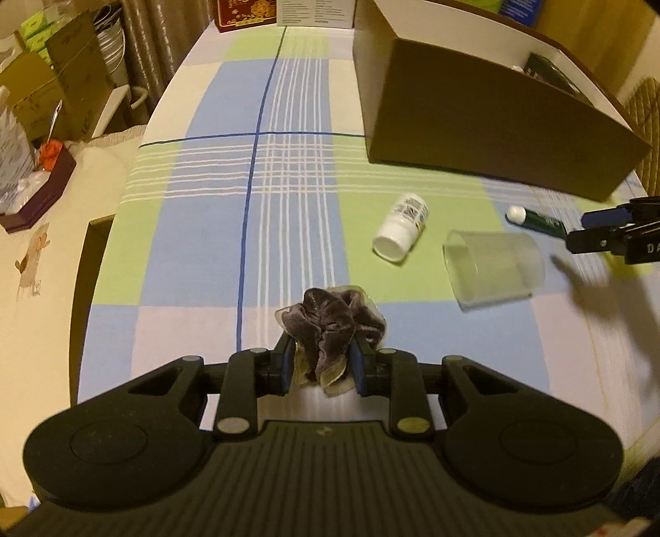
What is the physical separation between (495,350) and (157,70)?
1.68 m

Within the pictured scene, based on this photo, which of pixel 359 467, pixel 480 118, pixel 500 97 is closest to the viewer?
pixel 359 467

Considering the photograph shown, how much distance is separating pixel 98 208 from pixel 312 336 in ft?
2.16

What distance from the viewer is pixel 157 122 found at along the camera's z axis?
27.8cm

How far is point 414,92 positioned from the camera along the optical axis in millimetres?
194

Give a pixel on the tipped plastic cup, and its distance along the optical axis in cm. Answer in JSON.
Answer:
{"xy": [493, 269], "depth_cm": 17.6}

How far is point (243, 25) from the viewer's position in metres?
0.40

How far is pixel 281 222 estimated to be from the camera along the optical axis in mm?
226

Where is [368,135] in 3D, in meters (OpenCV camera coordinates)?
(0.040, -0.112, 0.253)

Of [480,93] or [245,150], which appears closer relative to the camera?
[480,93]

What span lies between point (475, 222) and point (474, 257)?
0.08 m

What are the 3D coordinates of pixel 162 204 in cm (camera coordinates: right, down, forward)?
(-13.4, -4.8, 22.8)

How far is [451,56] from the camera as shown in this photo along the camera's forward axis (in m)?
0.16

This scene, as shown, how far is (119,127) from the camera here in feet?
3.06

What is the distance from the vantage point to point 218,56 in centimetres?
35.2

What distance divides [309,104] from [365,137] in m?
0.08

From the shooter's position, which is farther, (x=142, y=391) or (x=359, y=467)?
(x=142, y=391)

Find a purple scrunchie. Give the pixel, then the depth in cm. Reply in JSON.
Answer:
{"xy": [334, 326], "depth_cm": 14.4}

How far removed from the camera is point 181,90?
30.8cm
